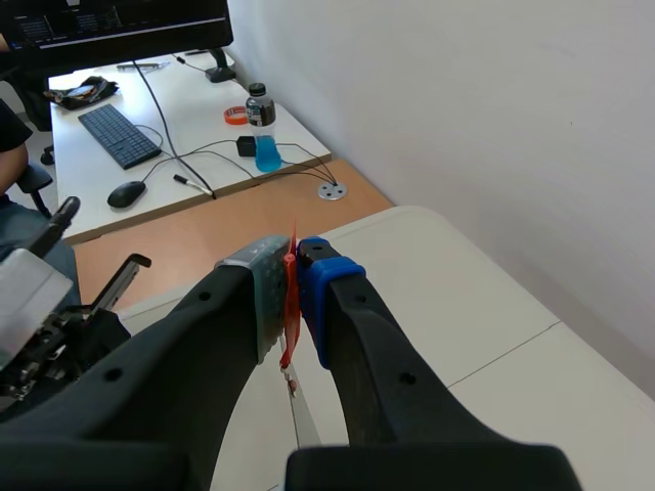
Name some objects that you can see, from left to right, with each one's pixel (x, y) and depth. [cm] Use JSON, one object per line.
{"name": "black office chair", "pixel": [35, 178], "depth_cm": 118.1}
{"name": "black computer monitor", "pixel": [45, 37], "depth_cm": 107.3}
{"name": "black pouch", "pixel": [95, 89], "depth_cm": 137.9}
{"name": "black keyboard", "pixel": [124, 142], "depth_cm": 115.0}
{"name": "black computer mouse", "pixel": [125, 194], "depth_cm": 96.3}
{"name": "black power adapter", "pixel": [246, 144], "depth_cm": 107.8}
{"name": "plastic bottle", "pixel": [260, 107], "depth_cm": 93.2}

